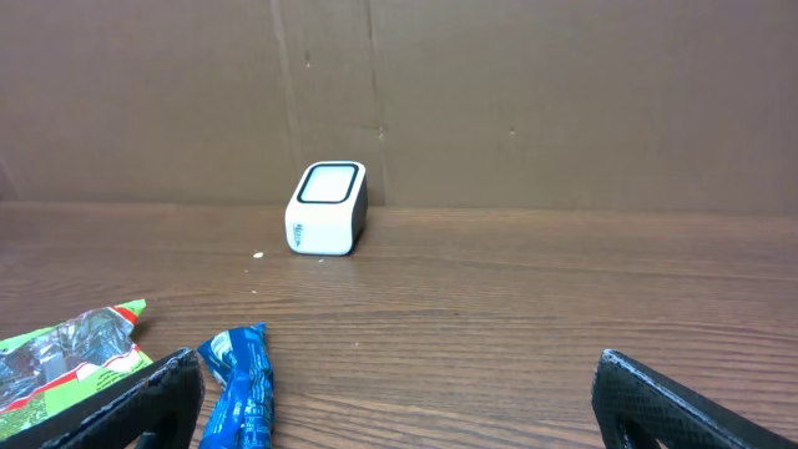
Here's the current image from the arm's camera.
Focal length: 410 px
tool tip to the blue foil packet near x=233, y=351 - 25.8 centimetres
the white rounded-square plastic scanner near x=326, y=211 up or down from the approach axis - down
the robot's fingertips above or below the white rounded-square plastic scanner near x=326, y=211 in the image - below
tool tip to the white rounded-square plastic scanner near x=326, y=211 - 43.0 centimetres
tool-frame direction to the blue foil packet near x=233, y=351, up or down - down
